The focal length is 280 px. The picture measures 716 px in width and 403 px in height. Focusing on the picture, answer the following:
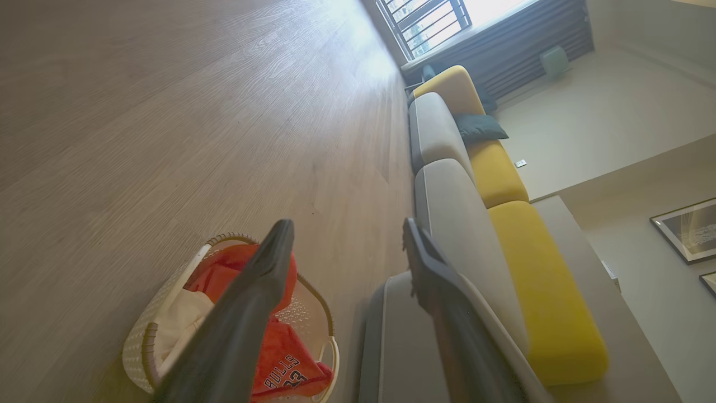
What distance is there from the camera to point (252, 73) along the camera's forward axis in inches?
35.32

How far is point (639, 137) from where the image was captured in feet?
6.93

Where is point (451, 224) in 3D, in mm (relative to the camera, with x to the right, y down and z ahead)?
(498, 164, 1416)

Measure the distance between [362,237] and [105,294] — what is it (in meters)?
0.79

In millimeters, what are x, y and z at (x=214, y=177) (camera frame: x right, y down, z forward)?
(-323, -37, 625)

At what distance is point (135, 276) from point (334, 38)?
175.9 centimetres

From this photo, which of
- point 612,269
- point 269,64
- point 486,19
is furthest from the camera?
point 486,19

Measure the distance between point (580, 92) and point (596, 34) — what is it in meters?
0.78

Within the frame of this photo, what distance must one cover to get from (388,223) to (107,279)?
41.94 inches

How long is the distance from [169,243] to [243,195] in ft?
0.69

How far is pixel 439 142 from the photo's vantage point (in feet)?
6.60

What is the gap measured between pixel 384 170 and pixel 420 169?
1.588ft

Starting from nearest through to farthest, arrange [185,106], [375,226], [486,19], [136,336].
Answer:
[136,336] < [185,106] < [375,226] < [486,19]

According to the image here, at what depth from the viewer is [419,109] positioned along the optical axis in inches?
102.82

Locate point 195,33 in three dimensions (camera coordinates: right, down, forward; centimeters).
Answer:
(-44.6, -44.8, 74.7)

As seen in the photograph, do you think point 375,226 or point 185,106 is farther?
point 375,226

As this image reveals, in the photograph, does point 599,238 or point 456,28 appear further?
point 456,28

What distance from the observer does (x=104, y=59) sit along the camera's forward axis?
516mm

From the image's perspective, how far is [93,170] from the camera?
0.43m

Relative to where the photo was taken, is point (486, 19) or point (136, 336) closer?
point (136, 336)

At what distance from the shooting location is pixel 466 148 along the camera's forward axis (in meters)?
2.67

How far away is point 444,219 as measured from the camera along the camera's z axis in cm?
146.6

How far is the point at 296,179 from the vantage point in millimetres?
869
